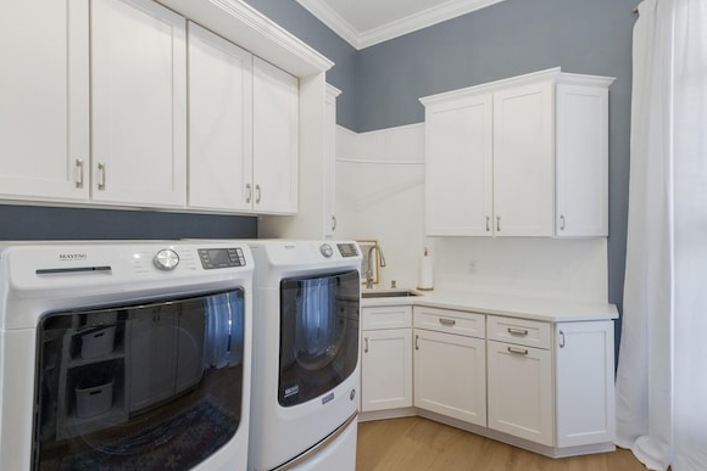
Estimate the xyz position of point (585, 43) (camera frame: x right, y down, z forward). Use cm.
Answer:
(168, -139, 249)

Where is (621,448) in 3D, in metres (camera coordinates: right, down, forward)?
(1.67, 1.33, 2.13)

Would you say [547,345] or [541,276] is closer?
[547,345]

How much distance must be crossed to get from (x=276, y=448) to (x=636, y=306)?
222 cm

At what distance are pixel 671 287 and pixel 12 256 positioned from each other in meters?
2.77

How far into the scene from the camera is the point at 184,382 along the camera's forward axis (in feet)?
3.57

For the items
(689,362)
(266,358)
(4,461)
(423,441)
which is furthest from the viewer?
(423,441)

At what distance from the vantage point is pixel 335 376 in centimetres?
166

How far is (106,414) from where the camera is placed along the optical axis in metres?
0.93

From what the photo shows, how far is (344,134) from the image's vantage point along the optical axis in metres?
3.34

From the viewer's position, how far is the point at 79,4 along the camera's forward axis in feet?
4.29

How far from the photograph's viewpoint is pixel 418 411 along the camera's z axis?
2589 mm

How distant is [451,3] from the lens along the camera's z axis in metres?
3.02

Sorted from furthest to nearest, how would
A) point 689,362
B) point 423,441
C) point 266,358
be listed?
point 423,441
point 689,362
point 266,358

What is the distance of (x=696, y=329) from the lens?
69.9 inches

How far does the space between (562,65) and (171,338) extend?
304 cm

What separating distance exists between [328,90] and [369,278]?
1574 millimetres

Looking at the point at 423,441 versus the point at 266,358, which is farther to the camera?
the point at 423,441

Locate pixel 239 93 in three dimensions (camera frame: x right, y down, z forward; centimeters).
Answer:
(-61, -76, 191)

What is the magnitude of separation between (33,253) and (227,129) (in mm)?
1200

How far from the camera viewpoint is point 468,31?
2.99 m

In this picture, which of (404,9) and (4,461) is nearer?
(4,461)

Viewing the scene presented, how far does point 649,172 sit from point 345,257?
1.91 m
